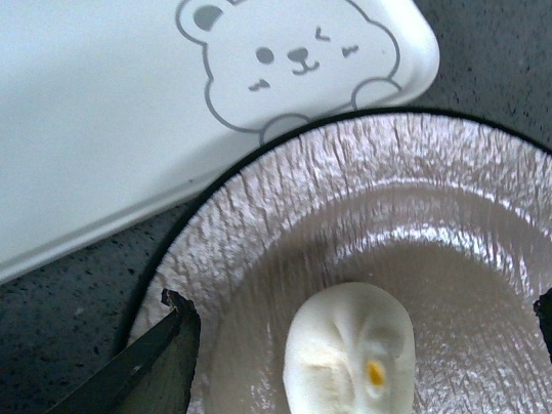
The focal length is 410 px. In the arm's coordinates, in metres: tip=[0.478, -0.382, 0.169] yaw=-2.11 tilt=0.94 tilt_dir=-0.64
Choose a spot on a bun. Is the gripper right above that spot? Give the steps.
Bun: at (349, 369)
Where the gripper would land: (335, 333)
Gap right in the image ≈ 0.005 m
Gap up in the image ≈ -0.011 m
Image right, in the arm's axes = (cos(yaw), sin(yaw)) = (cos(-2.11), sin(-2.11)) = (-0.513, -0.858)
Image up, in the arm's axes = (-sin(yaw), cos(yaw)) = (0.858, -0.513)
Move = gap right × image right + gap up × image up = 0.005 × (-0.513, -0.858) + (-0.011) × (0.858, -0.513) = (-0.012, 0.001) m
New position = tip + move = (0.478, -0.382) + (-0.012, 0.001) = (0.466, -0.381) m
Length of the move = √((-0.012)² + 0.001²) = 0.012 m
Lined up (within 0.02 m)? 0.012 < 0.02, so yes
